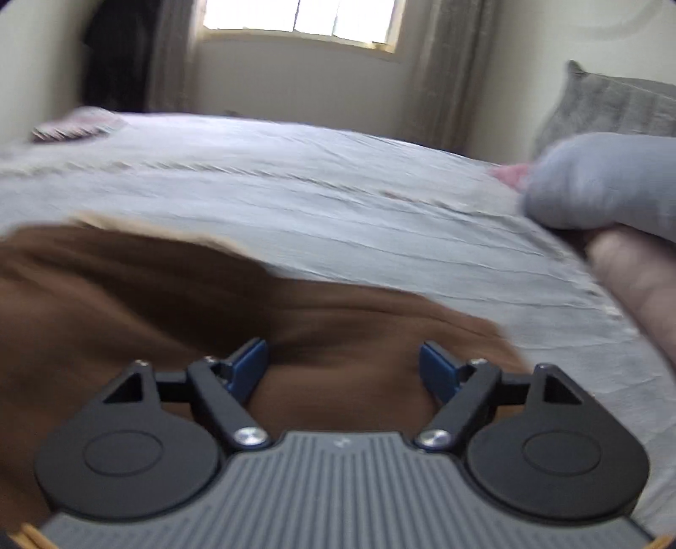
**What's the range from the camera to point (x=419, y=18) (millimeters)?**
It's roughly 1477 mm from the lens.

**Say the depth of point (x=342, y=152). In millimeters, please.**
Point (x=342, y=152) sits about 728 mm away.

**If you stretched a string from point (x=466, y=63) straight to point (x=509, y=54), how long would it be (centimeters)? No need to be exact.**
Just about 30 cm.

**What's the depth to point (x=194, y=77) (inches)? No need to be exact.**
61 in from the camera.

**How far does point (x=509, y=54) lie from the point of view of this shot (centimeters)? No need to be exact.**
136 cm from the camera.

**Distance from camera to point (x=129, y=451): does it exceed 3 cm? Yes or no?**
yes

